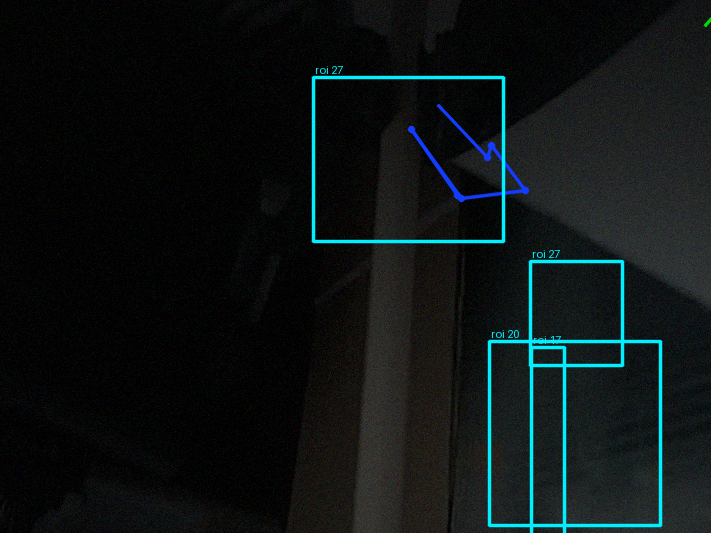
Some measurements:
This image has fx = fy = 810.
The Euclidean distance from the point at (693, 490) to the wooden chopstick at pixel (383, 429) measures 0.834m.
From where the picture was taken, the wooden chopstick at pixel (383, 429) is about 0.117m away.
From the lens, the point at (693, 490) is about 0.843m away.
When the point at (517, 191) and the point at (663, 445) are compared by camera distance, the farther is the point at (663, 445).
